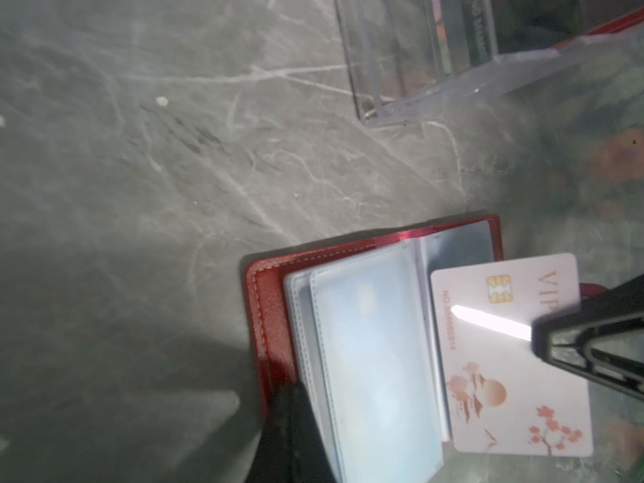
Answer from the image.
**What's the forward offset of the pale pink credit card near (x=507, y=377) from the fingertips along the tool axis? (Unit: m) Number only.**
0.019

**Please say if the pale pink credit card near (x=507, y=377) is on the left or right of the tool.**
right

